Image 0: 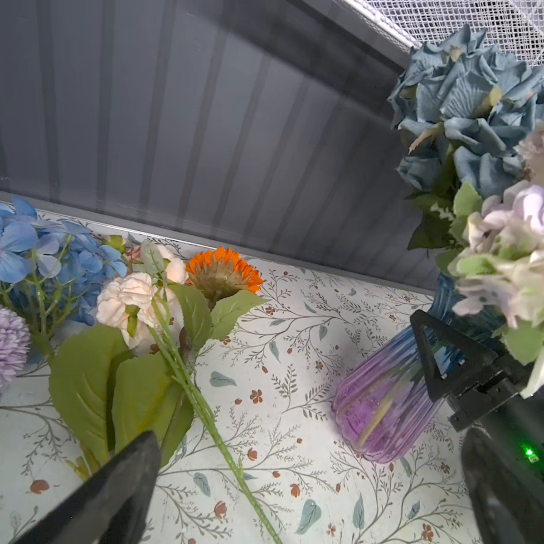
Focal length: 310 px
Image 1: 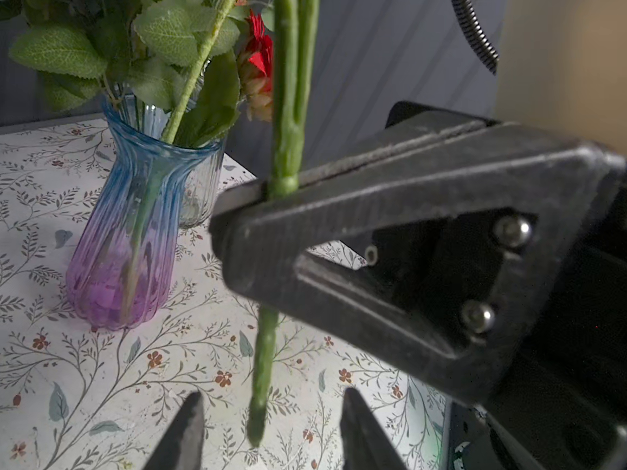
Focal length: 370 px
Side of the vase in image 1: left.
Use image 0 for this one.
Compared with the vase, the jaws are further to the left in the image.
